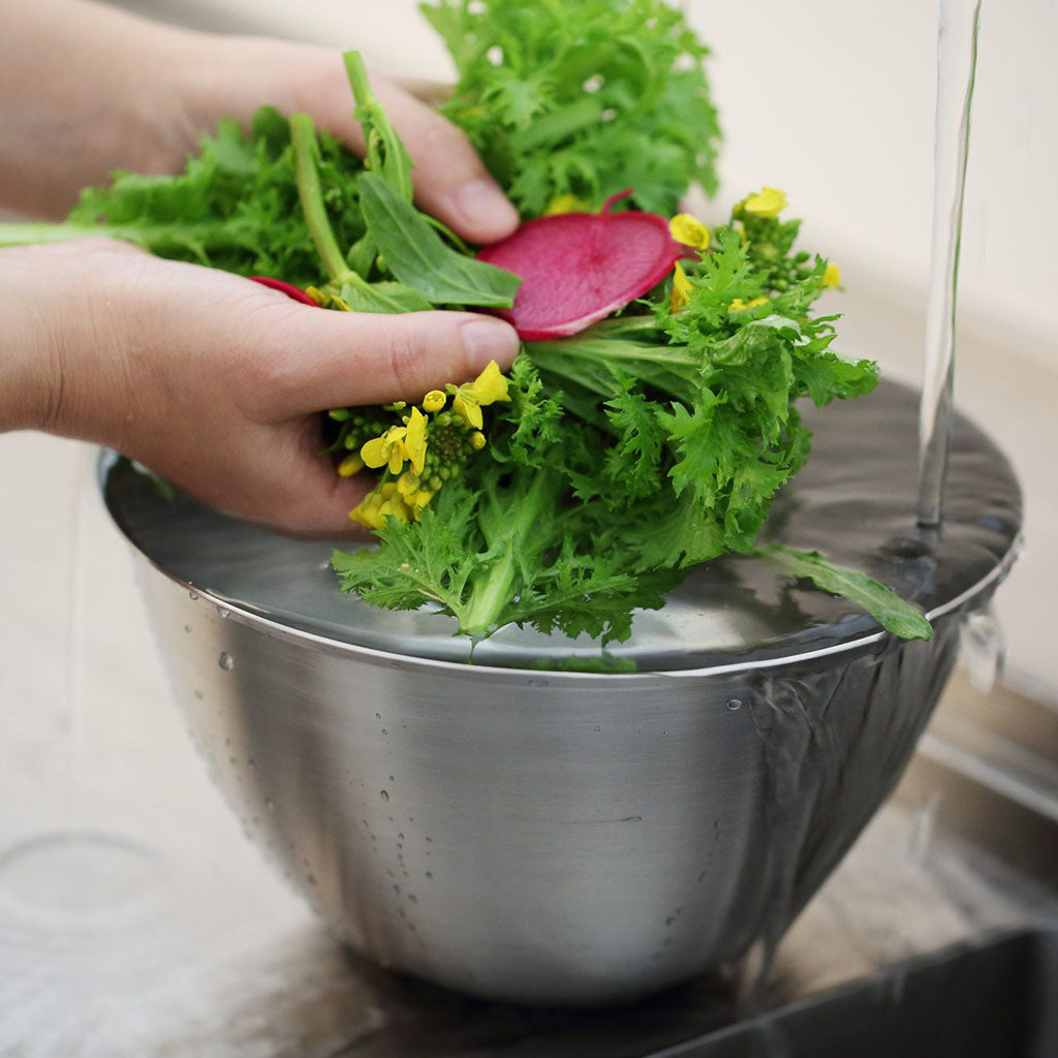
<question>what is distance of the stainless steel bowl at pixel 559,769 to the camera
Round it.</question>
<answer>About 41cm from the camera.</answer>
